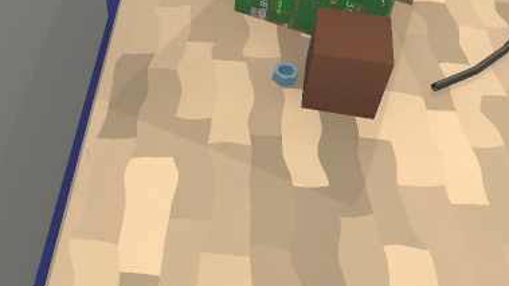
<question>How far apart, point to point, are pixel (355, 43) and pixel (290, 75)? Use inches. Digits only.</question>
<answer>1.7</answer>
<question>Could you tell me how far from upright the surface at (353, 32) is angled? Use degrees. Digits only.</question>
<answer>90</answer>
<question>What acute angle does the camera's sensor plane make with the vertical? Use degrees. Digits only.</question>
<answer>49</answer>
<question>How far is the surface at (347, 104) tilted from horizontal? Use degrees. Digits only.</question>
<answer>90</answer>
